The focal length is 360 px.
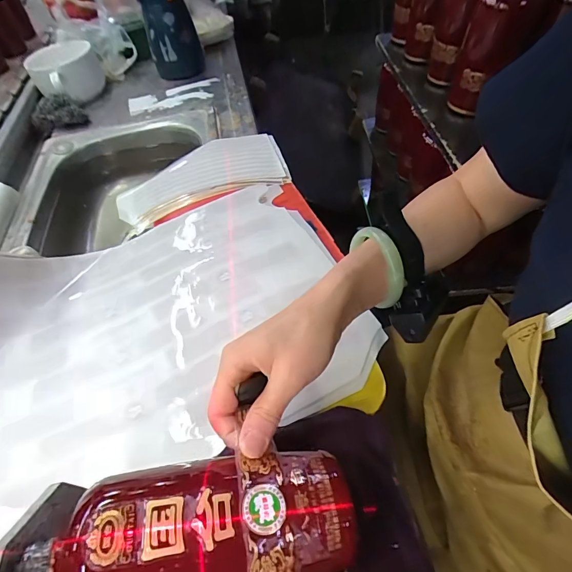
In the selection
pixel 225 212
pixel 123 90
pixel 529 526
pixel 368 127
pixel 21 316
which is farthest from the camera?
pixel 368 127

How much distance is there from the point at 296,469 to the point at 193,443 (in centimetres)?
14.0

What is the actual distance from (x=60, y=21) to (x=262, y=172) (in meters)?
0.577

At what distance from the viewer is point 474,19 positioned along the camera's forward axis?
55.7 cm

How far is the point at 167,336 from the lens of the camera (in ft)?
1.349

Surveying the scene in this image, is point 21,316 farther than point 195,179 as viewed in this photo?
No

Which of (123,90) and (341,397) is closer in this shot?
(341,397)

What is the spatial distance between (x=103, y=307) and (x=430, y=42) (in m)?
0.791

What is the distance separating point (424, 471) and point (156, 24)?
83.1 centimetres

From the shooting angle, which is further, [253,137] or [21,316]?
[253,137]

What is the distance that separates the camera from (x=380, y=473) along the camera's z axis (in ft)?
0.951

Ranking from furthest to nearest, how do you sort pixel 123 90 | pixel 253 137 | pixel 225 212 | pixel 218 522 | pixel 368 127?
pixel 368 127 → pixel 123 90 → pixel 253 137 → pixel 225 212 → pixel 218 522

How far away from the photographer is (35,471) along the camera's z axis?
1.119ft

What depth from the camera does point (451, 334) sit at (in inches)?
16.47

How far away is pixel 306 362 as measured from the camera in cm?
25.2

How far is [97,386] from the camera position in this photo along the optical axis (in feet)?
1.253

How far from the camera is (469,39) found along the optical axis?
576 mm

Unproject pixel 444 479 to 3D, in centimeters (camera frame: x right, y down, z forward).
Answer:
(15.7, 19.1, 35.9)

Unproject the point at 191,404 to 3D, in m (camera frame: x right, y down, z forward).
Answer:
(-0.093, 0.117, 0.360)

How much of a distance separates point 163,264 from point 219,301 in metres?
0.107

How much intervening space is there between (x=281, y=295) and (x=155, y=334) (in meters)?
0.151

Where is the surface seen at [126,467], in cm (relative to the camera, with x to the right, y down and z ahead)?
(-14.6, 16.6, 33.2)

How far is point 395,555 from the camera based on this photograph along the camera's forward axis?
0.247m
